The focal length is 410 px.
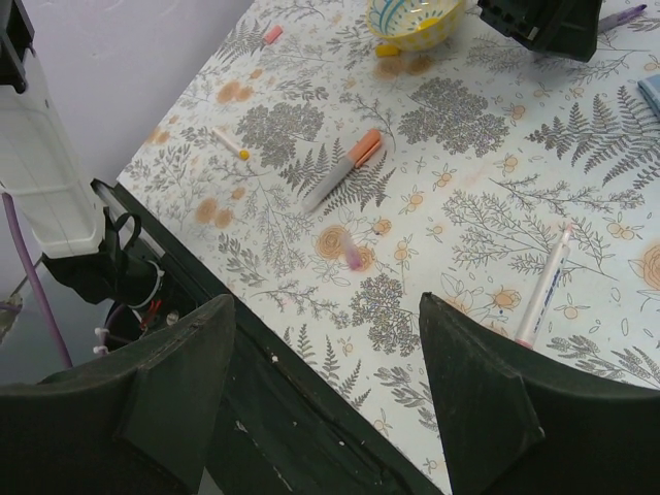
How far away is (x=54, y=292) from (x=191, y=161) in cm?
32.3

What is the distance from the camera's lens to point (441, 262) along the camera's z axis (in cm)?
37.2

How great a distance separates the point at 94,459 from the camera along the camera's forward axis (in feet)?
0.206

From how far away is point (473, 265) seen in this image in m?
0.357

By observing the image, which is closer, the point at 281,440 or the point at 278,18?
the point at 281,440

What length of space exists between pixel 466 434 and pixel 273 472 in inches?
12.76

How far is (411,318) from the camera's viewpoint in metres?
0.364

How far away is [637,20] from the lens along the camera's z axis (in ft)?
1.230

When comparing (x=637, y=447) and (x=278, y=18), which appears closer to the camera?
(x=637, y=447)

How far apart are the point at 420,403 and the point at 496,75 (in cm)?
33.9

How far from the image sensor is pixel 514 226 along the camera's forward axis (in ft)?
1.161

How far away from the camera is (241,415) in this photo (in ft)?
1.336

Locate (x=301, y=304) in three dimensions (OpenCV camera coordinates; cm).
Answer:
(-3.0, 5.5, 42.5)

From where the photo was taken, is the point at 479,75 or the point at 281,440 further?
the point at 479,75

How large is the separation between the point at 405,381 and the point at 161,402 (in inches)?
11.39

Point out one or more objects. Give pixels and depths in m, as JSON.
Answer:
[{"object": "short white pen", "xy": [228, 141], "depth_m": 0.584}, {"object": "yellow bowl", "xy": [415, 20], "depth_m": 0.496}, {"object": "orange cap", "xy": [365, 147], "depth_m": 0.444}, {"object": "pink cap", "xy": [272, 35], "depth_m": 0.651}, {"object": "pale pen", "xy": [545, 283], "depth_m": 0.317}, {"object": "loose purplish cap", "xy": [353, 251], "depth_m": 0.420}]

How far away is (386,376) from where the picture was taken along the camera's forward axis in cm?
35.5

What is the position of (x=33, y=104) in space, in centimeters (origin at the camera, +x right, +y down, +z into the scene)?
(-22.2, -11.0, 29.9)
